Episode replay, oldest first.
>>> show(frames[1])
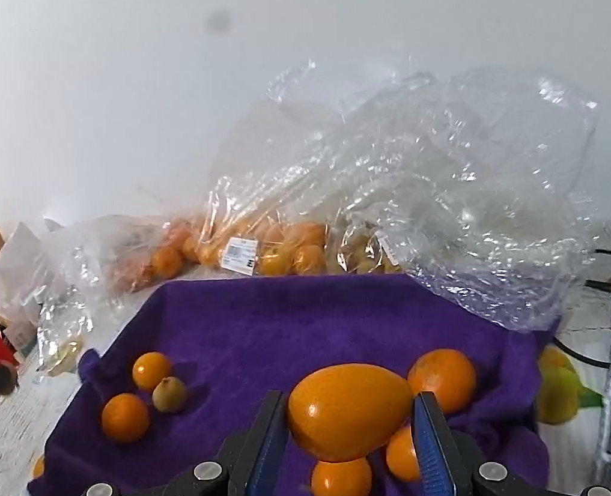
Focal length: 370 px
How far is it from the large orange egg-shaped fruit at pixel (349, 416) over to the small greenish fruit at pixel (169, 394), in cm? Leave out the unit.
19.5
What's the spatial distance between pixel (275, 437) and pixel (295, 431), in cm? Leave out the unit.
1.4
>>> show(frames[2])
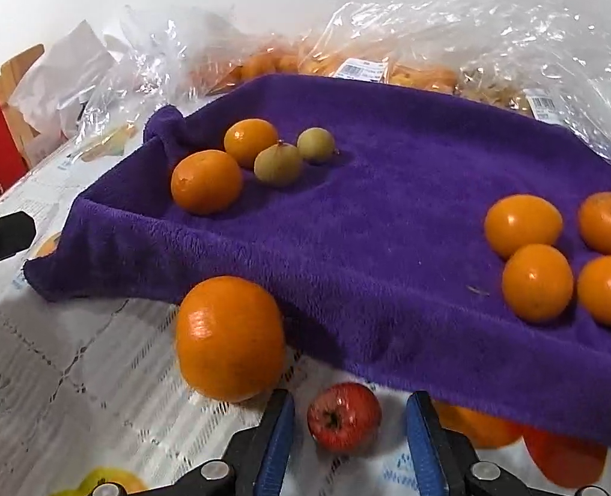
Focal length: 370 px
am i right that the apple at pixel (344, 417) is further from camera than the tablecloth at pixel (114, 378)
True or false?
false
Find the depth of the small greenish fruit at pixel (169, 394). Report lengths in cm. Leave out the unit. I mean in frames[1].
24.7
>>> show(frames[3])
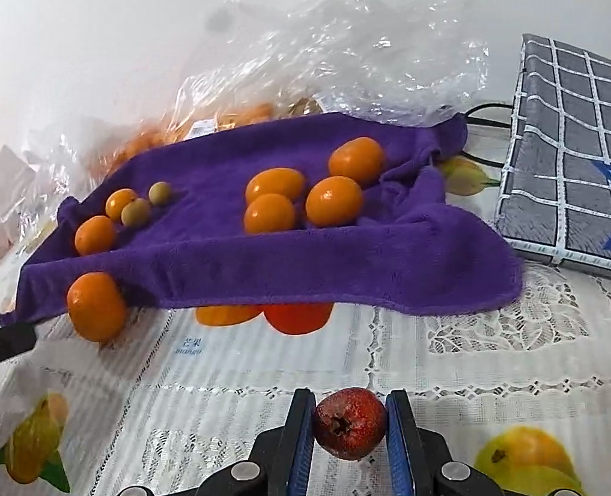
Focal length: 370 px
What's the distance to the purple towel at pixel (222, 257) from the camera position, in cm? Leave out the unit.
19.3
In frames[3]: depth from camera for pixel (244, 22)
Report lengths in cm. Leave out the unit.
40.2
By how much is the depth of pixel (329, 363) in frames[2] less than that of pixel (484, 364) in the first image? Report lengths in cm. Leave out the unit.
7.7
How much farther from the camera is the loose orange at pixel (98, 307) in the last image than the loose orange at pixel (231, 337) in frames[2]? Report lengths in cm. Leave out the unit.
8.6
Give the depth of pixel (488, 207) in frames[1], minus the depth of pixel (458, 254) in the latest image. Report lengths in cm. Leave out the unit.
10.3
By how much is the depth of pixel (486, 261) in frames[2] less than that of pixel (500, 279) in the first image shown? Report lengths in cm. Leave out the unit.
6.9
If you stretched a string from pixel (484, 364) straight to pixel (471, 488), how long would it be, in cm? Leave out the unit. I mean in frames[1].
17.0
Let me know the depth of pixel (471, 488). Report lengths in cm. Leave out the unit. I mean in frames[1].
6.1
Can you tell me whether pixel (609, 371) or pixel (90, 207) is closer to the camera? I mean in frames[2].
pixel (609, 371)
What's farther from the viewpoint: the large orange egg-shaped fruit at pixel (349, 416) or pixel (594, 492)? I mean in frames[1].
large orange egg-shaped fruit at pixel (349, 416)
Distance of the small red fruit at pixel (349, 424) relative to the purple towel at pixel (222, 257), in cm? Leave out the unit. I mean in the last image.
12.0
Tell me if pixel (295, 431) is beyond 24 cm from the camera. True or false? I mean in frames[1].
false
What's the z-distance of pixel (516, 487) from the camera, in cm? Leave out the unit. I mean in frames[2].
5.7
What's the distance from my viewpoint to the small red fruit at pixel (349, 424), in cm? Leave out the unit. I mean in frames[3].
9.7
